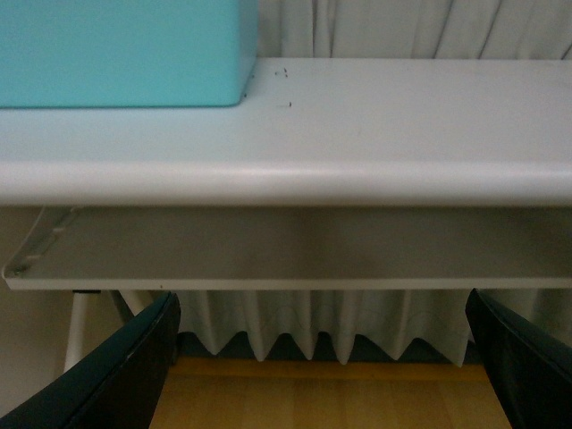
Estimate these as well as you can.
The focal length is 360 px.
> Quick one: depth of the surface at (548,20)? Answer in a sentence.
Seen from the camera, the surface at (548,20) lies at a depth of 52.1 cm.
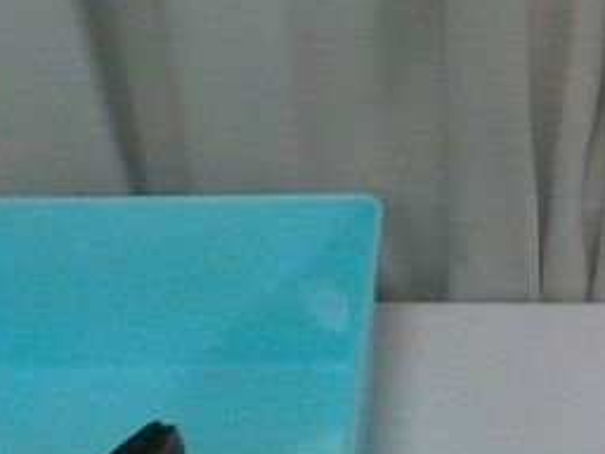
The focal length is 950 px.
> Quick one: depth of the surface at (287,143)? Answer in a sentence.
Seen from the camera, the surface at (287,143) lies at a depth of 50.0 cm.
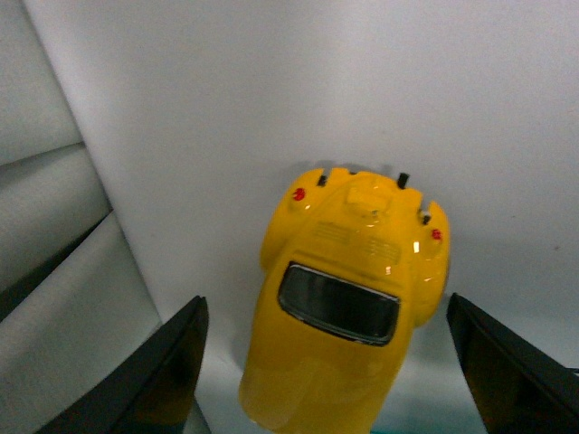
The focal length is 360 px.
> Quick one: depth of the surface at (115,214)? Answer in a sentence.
Seen from the camera, the surface at (115,214) lies at a depth of 13.6 cm.
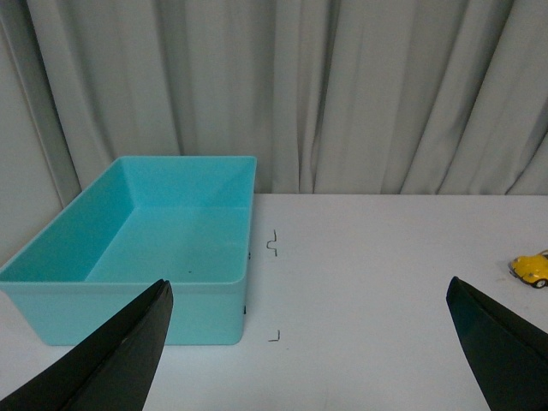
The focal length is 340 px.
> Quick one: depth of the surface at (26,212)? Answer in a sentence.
Seen from the camera, the surface at (26,212) lies at a depth of 53.8 cm.
